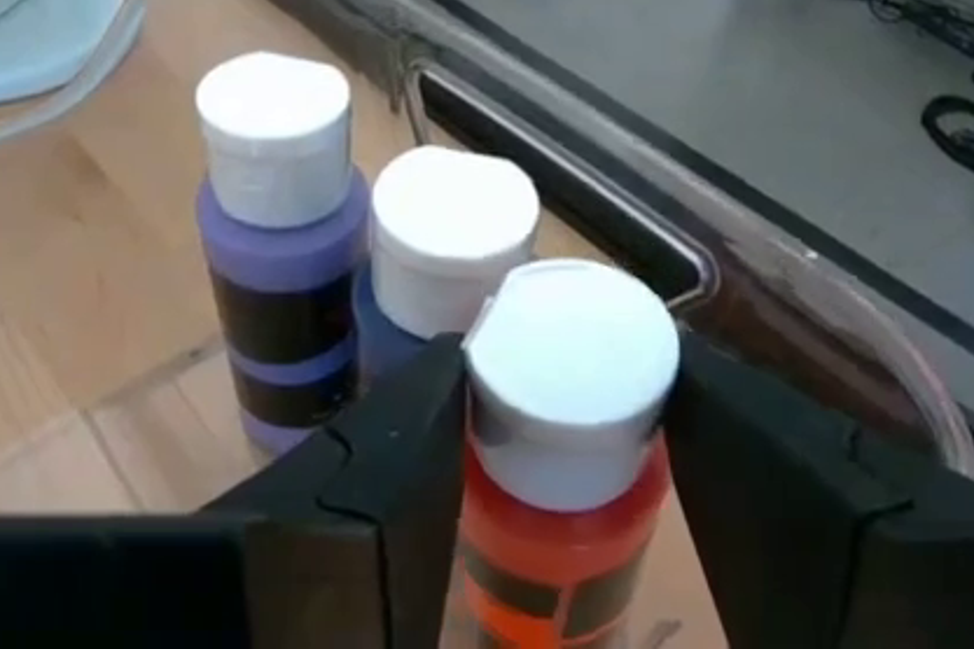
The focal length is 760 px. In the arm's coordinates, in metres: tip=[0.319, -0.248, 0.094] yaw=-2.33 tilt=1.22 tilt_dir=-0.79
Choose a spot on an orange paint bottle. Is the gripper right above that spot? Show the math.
Orange paint bottle: at (568, 391)
Spot straight below the gripper: (561, 364)
Error right in the image ≈ -0.002 m
Error up in the image ≈ -0.014 m
Image right, in the arm's axes = (cos(yaw), sin(yaw)) = (cos(-2.33), sin(-2.33)) = (-0.688, -0.725)
Image up, in the arm's axes = (-sin(yaw), cos(yaw)) = (0.725, -0.688)
Move = error right × image right + error up × image up = -0.002 × (-0.688, -0.725) + (-0.014) × (0.725, -0.688) = (-0.009, 0.011) m
Target = tip + move = (0.319, -0.248) + (-0.009, 0.011) = (0.310, -0.237) m
Distance to move = √((-0.009)² + 0.011²) = 0.014 m
Lined up (within 0.02 m)? 0.014 < 0.02, so yes
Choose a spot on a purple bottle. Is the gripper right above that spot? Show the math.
Purple bottle: at (279, 253)
Spot straight below the gripper: (561, 364)
Error right in the image ≈ -0.047 m
Error up in the image ≈ 0.029 m
Image right, in the arm's axes = (cos(yaw), sin(yaw)) = (cos(-2.33), sin(-2.33)) = (-0.688, -0.725)
Image up, in the arm's axes = (-sin(yaw), cos(yaw)) = (0.725, -0.688)
Move = error right × image right + error up × image up = -0.047 × (-0.688, -0.725) + 0.029 × (0.725, -0.688) = (0.053, 0.014) m
Target = tip + move = (0.319, -0.248) + (0.053, 0.014) = (0.372, -0.234) m
Distance to move = √(0.053² + 0.014²) = 0.055 m
Lined up (within 0.02 m)? 0.055 ≥ 0.02, so no
